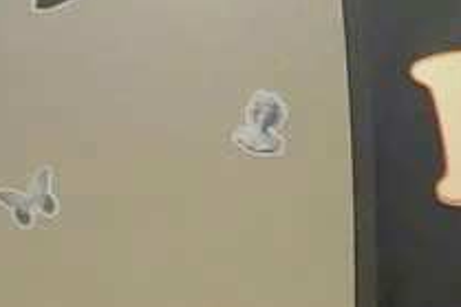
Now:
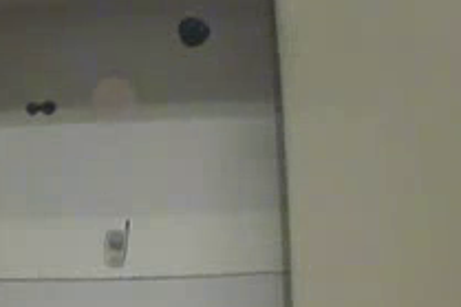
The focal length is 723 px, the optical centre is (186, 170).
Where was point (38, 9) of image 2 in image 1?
out of view
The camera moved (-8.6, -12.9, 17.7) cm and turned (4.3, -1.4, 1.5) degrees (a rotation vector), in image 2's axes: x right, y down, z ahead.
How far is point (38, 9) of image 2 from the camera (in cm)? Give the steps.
Match in image 1: out of view, so can't triangulate
Estimated depth ≈ 83.2 cm
